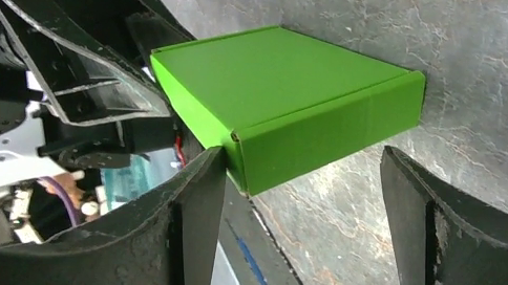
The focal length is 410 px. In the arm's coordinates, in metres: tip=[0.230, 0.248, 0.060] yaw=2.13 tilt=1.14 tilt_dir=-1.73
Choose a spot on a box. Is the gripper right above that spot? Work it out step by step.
Box: pixel (292, 102)
Where the gripper would land: (303, 155)
Gap right in the image ≈ -0.007 m
Gap up in the image ≈ 0.019 m
Image right, in the arm's axes = (cos(yaw), sin(yaw)) = (cos(2.13), sin(2.13)) = (-0.531, 0.848)
Image up, in the arm's axes = (-sin(yaw), cos(yaw)) = (-0.848, -0.531)
Move = gap right * image right + gap up * image up = -0.007 * (-0.531, 0.848) + 0.019 * (-0.848, -0.531) = (-0.012, -0.016) m
Goal = tip + move = (0.230, 0.248) + (-0.012, -0.016) = (0.218, 0.232) m
Distance to move = sqrt((-0.012)^2 + (-0.016)^2) = 0.02000 m
Lined up (within 0.02 m)? 0.02000 >= 0.02, so no
